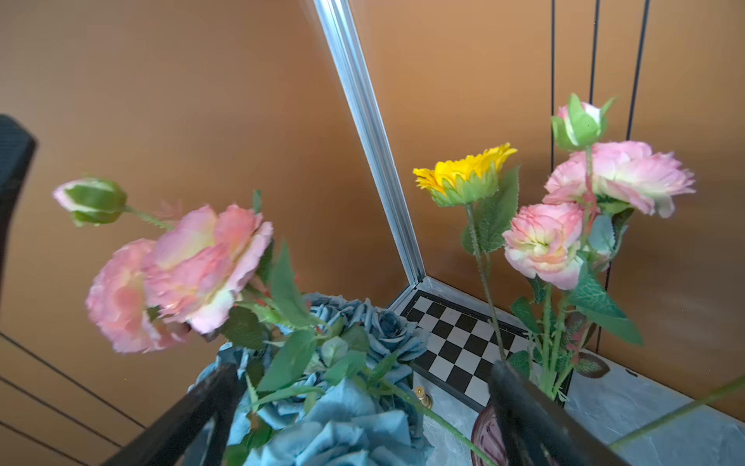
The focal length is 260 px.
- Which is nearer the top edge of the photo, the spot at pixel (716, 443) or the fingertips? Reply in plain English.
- The fingertips are nearer the top of the photo than the spot at pixel (716, 443).
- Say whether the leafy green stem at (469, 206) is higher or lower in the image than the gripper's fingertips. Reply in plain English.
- The leafy green stem at (469, 206) is higher in the image.
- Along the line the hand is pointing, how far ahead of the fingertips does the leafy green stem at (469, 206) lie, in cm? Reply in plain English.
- The gripper's remaining advance to be level with the leafy green stem at (469, 206) is 16.6 cm.
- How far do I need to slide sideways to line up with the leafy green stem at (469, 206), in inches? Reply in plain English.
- The side offset from the fingertips to the leafy green stem at (469, 206) works out to 3.8 in to the right.
